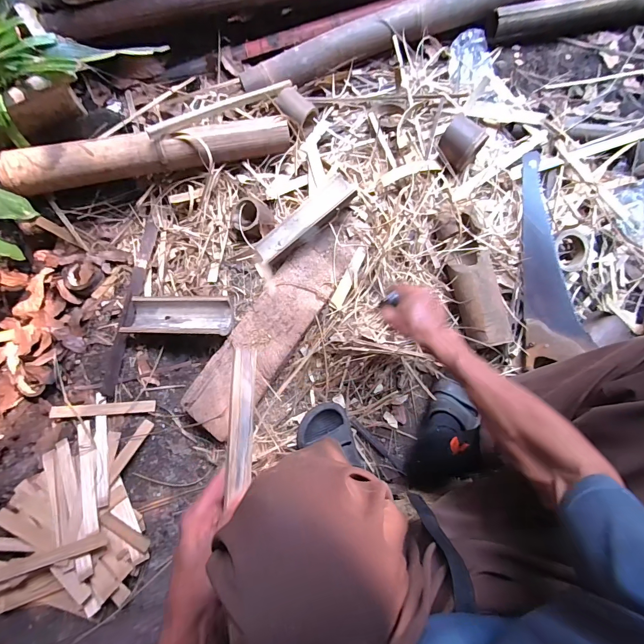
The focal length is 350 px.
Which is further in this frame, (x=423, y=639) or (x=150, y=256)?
(x=150, y=256)

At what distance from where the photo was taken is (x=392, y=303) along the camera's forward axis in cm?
53.2

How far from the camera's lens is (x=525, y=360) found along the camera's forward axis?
2.209ft

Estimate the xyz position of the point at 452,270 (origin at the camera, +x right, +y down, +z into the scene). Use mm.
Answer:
(268, -102, 698)

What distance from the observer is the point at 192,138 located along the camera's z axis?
2.445 feet

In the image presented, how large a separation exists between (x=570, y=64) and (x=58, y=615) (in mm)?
1618

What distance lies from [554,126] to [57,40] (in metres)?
1.001

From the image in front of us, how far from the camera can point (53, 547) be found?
64.4 cm

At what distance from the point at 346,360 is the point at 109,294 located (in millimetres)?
558

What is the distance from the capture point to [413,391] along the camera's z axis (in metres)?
0.726

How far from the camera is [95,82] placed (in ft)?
3.048

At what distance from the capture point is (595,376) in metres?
0.392

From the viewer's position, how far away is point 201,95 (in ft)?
2.926

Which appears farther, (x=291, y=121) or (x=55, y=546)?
(x=291, y=121)

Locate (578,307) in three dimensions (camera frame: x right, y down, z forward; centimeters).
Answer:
(54.1, -2.9, 70.1)

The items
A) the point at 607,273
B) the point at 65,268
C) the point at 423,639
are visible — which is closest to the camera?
the point at 423,639

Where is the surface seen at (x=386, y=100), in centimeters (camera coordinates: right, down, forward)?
(15.4, -51.2, 83.0)

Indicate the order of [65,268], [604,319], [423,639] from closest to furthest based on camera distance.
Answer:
[423,639], [604,319], [65,268]

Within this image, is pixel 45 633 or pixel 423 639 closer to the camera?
pixel 423 639

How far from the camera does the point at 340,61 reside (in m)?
0.837

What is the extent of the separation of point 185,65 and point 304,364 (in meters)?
0.809

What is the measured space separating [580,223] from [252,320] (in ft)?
2.341

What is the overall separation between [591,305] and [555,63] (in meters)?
0.610
